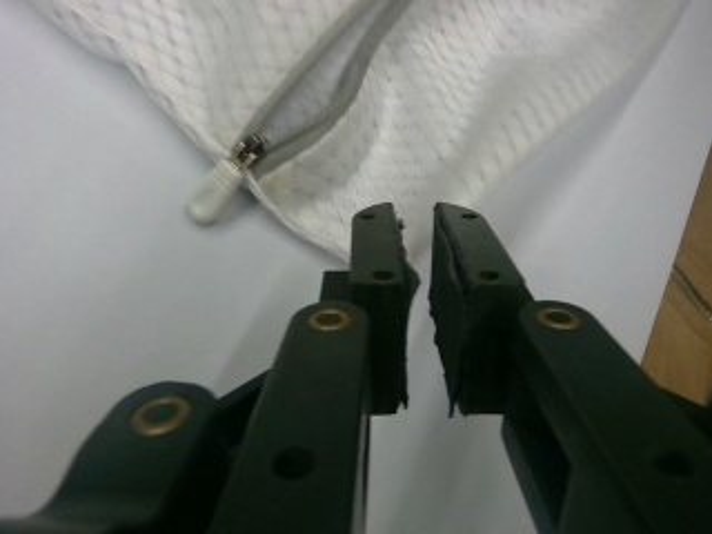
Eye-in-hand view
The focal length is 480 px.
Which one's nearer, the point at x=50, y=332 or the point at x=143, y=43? The point at x=50, y=332
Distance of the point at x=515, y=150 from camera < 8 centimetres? No
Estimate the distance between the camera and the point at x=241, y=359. 13.4 centimetres
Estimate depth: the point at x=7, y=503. 12.1 centimetres
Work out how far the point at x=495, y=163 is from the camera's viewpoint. 15.8 centimetres
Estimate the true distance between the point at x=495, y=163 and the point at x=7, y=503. 16.4 centimetres
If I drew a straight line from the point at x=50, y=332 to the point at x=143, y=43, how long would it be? 9.3 centimetres
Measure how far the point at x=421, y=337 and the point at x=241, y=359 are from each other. 5.0 centimetres
